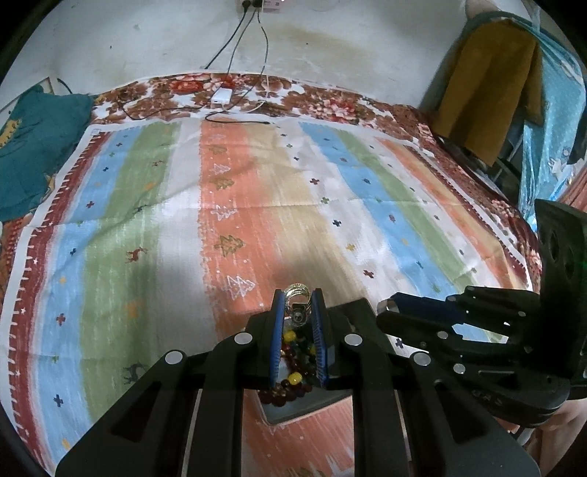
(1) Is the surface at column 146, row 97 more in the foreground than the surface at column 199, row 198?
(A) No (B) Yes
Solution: (A) No
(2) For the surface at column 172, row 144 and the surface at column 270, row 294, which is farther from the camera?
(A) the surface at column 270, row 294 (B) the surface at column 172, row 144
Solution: (B) the surface at column 172, row 144
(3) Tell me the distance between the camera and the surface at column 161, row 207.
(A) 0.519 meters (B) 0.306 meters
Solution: (B) 0.306 meters
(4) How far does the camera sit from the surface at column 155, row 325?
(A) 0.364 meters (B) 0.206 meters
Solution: (B) 0.206 meters
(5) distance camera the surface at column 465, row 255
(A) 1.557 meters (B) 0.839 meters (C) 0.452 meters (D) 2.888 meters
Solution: (C) 0.452 meters
